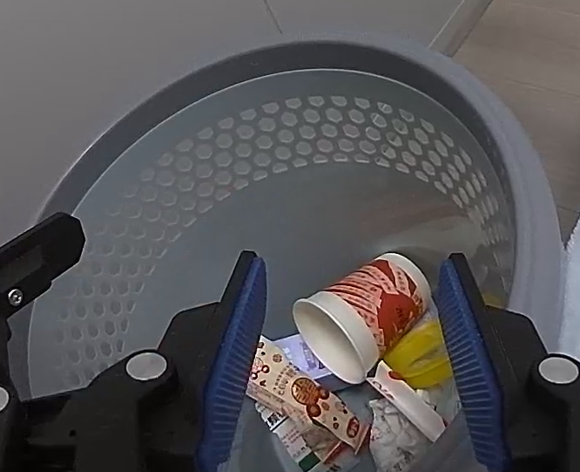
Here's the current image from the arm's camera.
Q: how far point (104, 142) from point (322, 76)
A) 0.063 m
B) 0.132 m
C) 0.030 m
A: B) 0.132 m
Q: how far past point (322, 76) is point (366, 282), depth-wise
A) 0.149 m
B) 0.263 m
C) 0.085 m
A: C) 0.085 m
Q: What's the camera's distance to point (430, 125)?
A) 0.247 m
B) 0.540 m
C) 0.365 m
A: A) 0.247 m
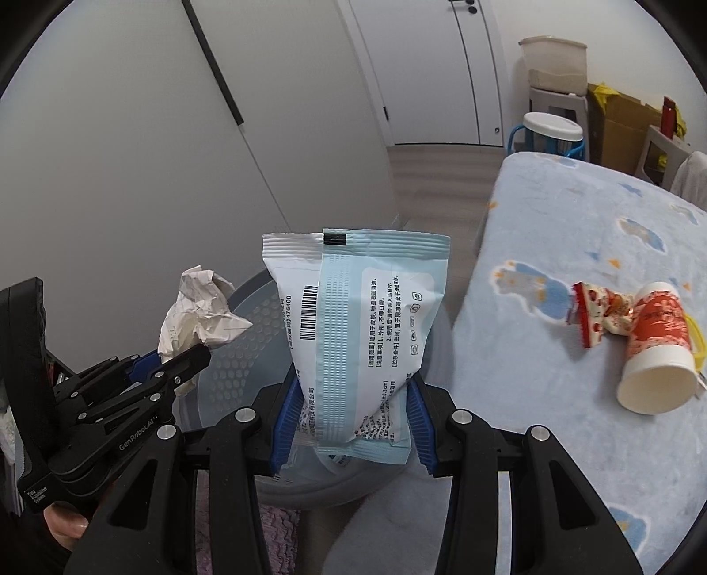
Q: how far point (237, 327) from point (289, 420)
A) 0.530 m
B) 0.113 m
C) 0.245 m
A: B) 0.113 m
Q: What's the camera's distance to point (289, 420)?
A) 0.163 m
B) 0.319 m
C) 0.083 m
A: C) 0.083 m
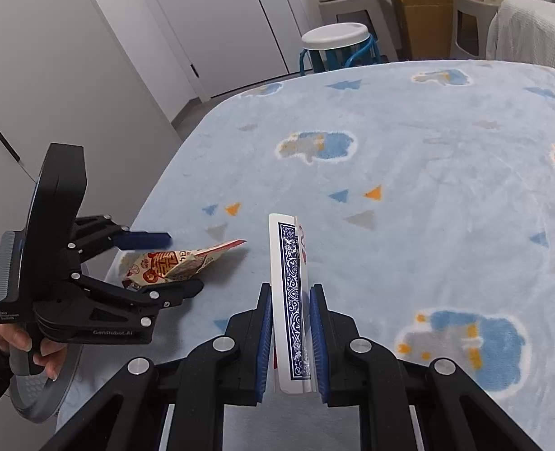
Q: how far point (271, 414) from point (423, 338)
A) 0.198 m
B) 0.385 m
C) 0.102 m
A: C) 0.102 m
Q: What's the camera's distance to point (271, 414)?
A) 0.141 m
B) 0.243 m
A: A) 0.141 m
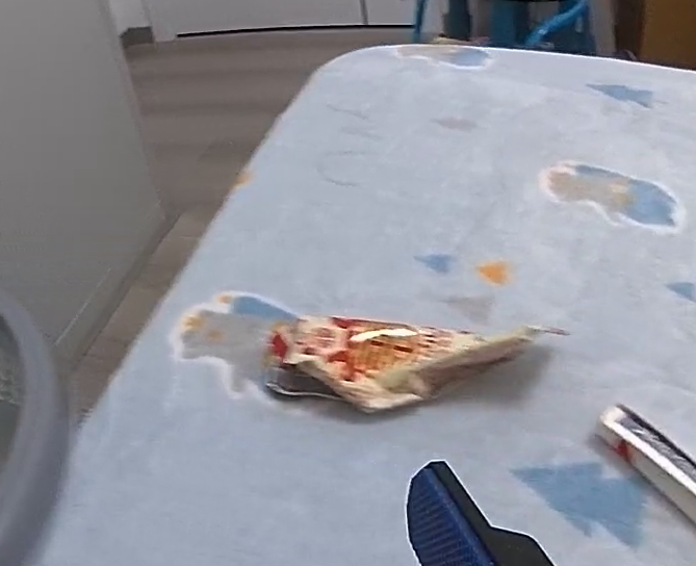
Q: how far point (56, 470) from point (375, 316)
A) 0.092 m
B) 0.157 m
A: B) 0.157 m
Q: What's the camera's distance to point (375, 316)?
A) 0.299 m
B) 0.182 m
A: A) 0.299 m
